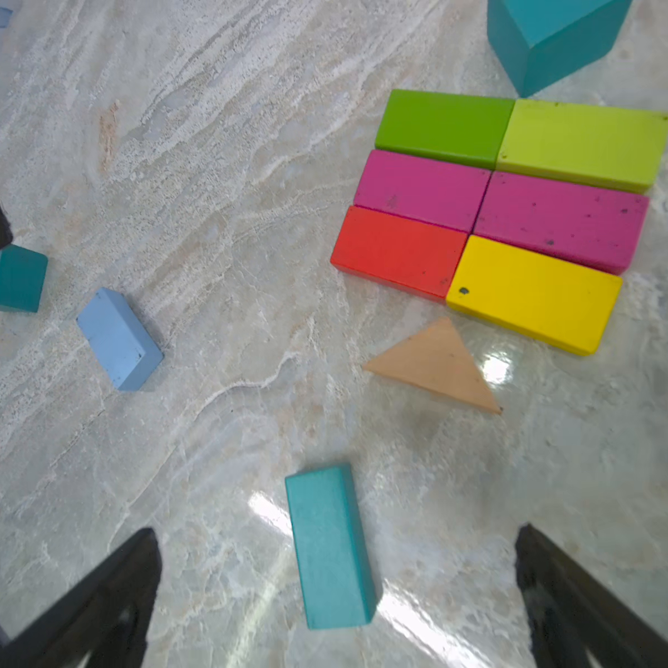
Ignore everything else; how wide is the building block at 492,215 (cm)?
Around 3.1 centimeters, I'd say.
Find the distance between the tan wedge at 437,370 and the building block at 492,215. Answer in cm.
Roughly 7.1 centimeters in a straight line.
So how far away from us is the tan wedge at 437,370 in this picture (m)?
That's 0.150 meters.
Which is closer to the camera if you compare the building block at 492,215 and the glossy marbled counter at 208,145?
The building block, it seems.
